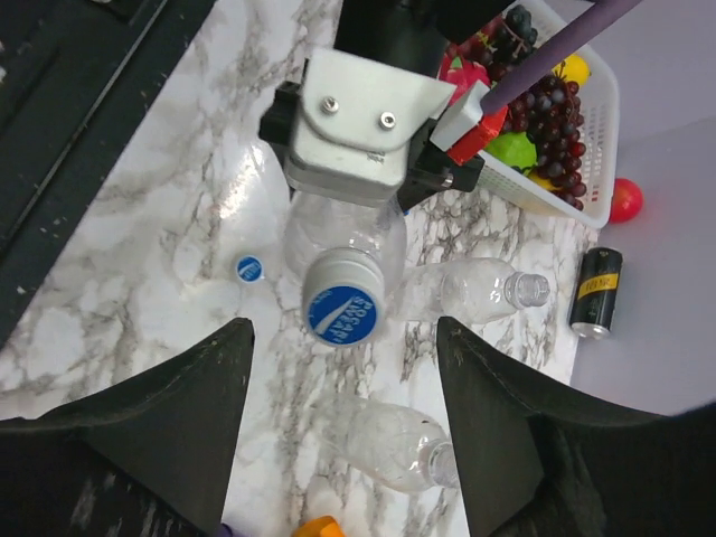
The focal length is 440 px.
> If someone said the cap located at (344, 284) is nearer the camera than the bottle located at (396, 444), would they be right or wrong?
Right
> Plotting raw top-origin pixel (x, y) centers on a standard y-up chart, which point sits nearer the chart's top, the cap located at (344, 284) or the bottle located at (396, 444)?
The bottle
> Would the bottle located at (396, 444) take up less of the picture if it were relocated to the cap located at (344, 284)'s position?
No
